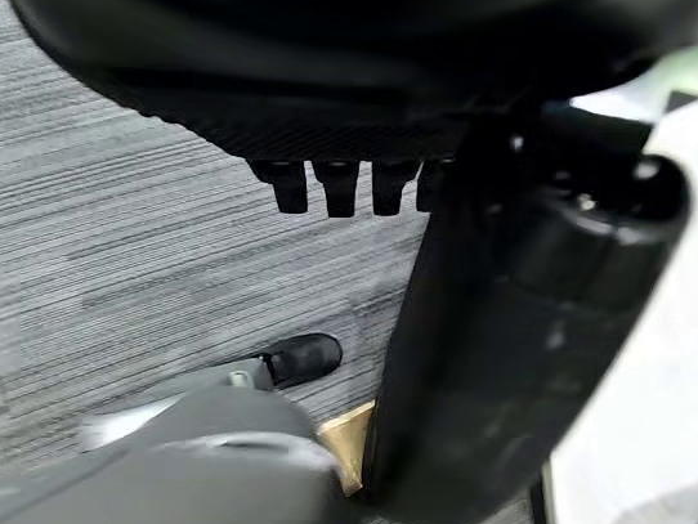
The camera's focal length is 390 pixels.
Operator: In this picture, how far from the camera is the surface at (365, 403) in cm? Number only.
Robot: 59.4
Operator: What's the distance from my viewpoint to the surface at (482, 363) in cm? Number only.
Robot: 5.2
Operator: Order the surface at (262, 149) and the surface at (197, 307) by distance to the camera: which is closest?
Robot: surface at (262, 149)
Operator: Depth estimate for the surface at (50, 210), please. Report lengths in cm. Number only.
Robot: 59.6
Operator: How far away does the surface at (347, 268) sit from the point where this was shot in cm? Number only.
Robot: 63.0
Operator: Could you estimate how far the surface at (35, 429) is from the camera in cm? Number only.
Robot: 54.6
